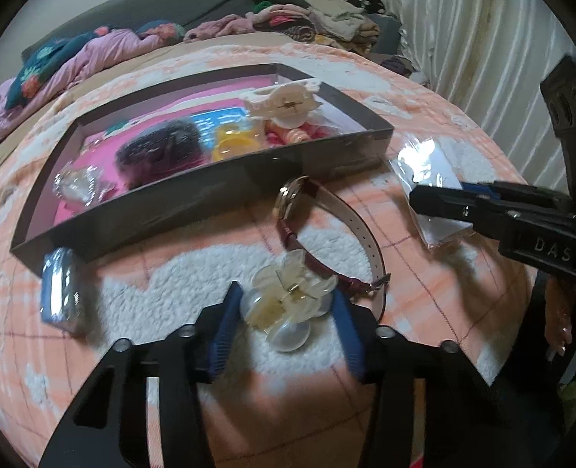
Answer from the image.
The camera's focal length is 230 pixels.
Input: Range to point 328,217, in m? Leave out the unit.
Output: 0.151
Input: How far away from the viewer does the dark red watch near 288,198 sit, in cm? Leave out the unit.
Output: 13.2
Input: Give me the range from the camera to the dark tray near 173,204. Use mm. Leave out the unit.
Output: 116
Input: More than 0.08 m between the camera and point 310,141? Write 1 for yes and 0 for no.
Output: 1
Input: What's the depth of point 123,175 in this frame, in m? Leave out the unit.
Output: 0.138
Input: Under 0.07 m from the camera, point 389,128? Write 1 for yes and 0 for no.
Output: 0
